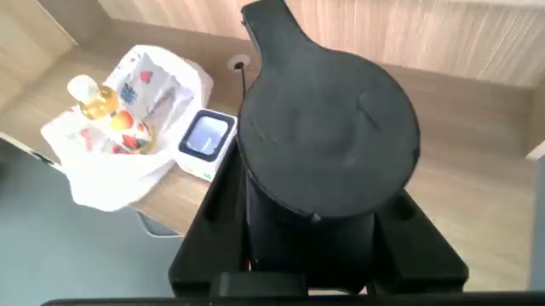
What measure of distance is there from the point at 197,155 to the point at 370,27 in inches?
15.94

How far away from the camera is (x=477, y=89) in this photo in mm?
505

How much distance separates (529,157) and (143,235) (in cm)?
138.4

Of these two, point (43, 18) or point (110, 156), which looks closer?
point (110, 156)

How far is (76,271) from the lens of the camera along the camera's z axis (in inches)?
49.55

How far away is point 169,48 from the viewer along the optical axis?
0.775 meters

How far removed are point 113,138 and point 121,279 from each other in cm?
96.2

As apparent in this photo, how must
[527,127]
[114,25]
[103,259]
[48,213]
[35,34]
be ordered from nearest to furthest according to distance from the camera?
1. [527,127]
2. [35,34]
3. [114,25]
4. [103,259]
5. [48,213]

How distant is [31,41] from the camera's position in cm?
77.7

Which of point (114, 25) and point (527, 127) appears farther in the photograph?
point (114, 25)

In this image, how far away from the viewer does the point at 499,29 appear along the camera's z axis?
0.427 m

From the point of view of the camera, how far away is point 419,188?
43.3cm

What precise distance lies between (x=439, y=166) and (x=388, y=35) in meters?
0.262

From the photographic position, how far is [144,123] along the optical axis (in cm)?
57.0

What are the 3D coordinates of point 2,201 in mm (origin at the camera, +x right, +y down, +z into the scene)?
(-1545, 292, 1570)

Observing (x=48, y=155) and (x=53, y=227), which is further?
(x=53, y=227)

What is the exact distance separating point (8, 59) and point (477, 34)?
1.100 m

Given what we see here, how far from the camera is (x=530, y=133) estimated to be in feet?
1.410

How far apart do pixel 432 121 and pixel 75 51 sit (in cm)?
101.0

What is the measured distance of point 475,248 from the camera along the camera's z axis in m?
0.376

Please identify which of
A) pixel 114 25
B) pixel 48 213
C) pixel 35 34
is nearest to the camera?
pixel 35 34

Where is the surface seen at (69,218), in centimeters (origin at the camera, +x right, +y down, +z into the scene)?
(-106.1, 35.5, 143.1)

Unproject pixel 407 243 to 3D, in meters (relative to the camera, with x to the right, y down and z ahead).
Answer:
(0.037, 0.026, 0.076)
